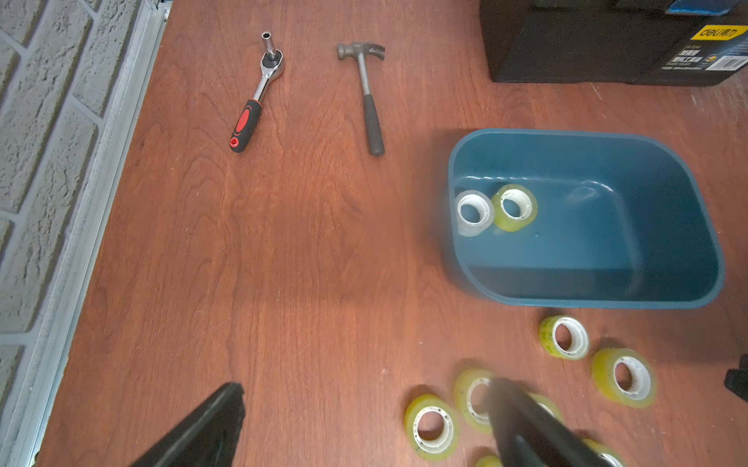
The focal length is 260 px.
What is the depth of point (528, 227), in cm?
30.7
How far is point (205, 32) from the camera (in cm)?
38.6
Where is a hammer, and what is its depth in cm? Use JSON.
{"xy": [359, 49], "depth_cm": 36.6}
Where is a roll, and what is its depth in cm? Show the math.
Position in the image: (512, 192)
Edge pixels: (512, 184), (517, 230)
Apparent size = √((517 − 512)² + (230 − 184)²) = 46 px
Actual size ≈ 5.0 cm
Depth = focal length × actual size ÷ apparent size = 260 × 5.0 ÷ 46 = 28.3 cm
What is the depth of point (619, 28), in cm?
29.0
